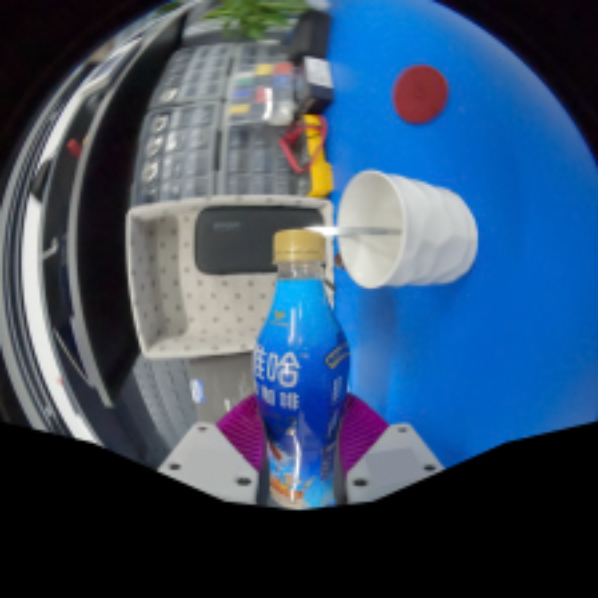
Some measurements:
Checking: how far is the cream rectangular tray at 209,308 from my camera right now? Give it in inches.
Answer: 16.7
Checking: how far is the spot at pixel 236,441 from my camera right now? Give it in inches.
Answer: 3.3
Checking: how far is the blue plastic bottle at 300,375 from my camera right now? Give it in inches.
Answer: 3.7
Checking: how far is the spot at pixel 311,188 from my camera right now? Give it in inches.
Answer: 14.8
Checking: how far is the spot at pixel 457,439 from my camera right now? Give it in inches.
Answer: 6.2
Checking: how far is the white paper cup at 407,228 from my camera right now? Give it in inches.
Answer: 4.5
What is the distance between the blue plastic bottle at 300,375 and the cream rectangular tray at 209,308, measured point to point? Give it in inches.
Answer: 14.7
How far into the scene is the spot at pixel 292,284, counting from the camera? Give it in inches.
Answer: 4.0
